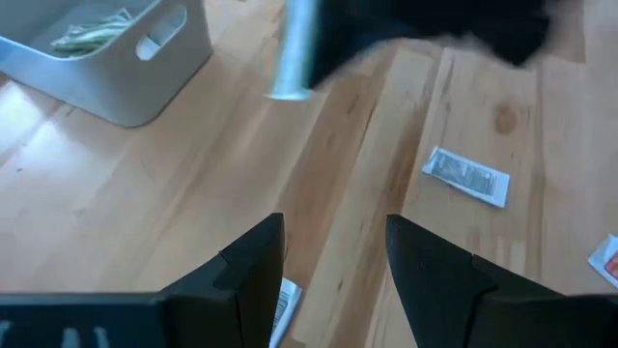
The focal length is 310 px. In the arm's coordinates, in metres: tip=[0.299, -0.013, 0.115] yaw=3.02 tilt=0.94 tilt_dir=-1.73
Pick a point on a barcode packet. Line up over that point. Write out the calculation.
Barcode packet: pixel (291, 291)
Spot straight below the gripper: (320, 302)
Error right in the picture ≈ -0.020 m
Error up in the picture ≈ 0.007 m
Picture right, in the arm's axes = (cos(yaw), sin(yaw)) = (cos(3.02), sin(3.02)) = (-0.993, 0.121)
Picture up, in the arm's axes = (-sin(yaw), cos(yaw)) = (-0.121, -0.993)
Move = error right * picture right + error up * picture up = -0.020 * (-0.993, 0.121) + 0.007 * (-0.121, -0.993) = (0.019, -0.009) m
Target = tip + move = (0.299, -0.013) + (0.019, -0.009) = (0.318, -0.022) m
Distance to move = sqrt(0.019^2 + (-0.009)^2) = 0.021 m
Already lined up (within 0.02 m)? 0.021 >= 0.02, so no
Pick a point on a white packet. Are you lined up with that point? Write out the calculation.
White packet: pixel (479, 180)
Spot straight below the gripper: (320, 302)
Error right in the picture ≈ 0.125 m
Error up in the picture ≈ 0.088 m
Picture right, in the arm's axes = (cos(yaw), sin(yaw)) = (cos(3.02), sin(3.02)) = (-0.993, 0.121)
Picture up, in the arm's axes = (-sin(yaw), cos(yaw)) = (-0.121, -0.993)
Move = error right * picture right + error up * picture up = 0.125 * (-0.993, 0.121) + 0.088 * (-0.121, -0.993) = (-0.135, -0.072) m
Target = tip + move = (0.299, -0.013) + (-0.135, -0.072) = (0.164, -0.085) m
Distance to move = sqrt((-0.135)^2 + (-0.072)^2) = 0.153 m
Lined up (within 0.02 m)? 0.153 >= 0.02, so no
